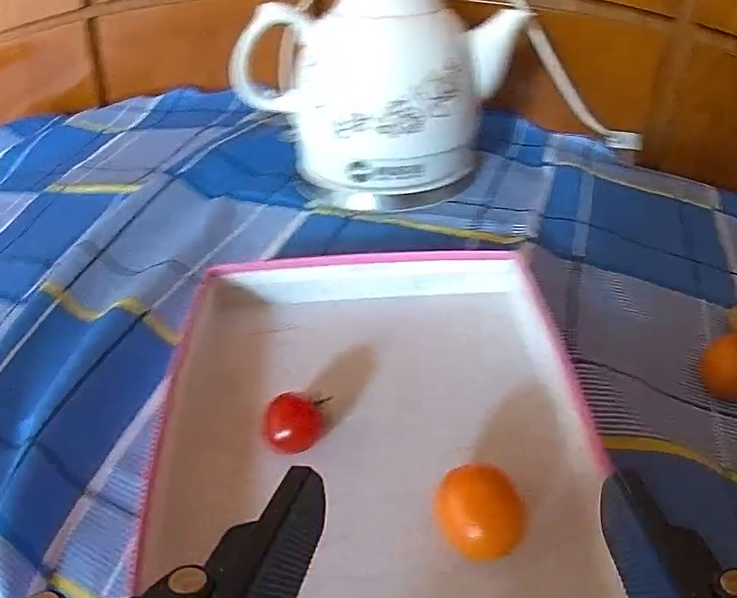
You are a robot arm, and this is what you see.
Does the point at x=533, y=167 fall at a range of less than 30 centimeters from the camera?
no
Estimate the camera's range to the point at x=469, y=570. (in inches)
Roughly 7.4 inches from the viewpoint.
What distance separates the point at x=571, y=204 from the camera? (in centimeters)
40.2 centimeters.
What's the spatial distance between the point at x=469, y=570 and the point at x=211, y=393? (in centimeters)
Around 15.5 centimeters.
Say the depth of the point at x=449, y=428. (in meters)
Maybe 0.244 meters.
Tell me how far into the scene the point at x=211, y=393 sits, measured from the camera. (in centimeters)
About 26.4 centimeters from the camera.
